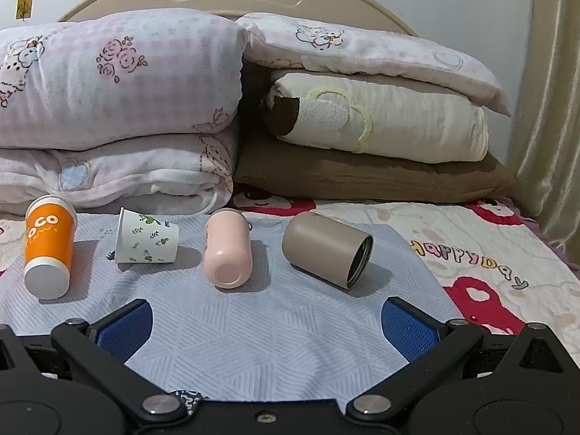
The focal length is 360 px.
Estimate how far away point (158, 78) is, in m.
0.47
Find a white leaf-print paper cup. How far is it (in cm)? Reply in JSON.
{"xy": [146, 237], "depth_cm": 41.8}
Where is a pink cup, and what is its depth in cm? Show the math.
Location: (228, 263)
Endpoints: (206, 249), (250, 249)
Apparent size = 250 - 206 = 44 px
Real size: about 5.2 cm
Distance = focal length * real size / apparent size = 360 * 5.2 / 44 = 42.5 cm
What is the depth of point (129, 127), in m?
0.52
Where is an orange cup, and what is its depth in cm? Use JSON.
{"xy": [50, 218], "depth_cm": 40.0}
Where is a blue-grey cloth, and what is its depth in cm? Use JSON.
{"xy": [287, 335], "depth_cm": 35.9}
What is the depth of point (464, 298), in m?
0.46
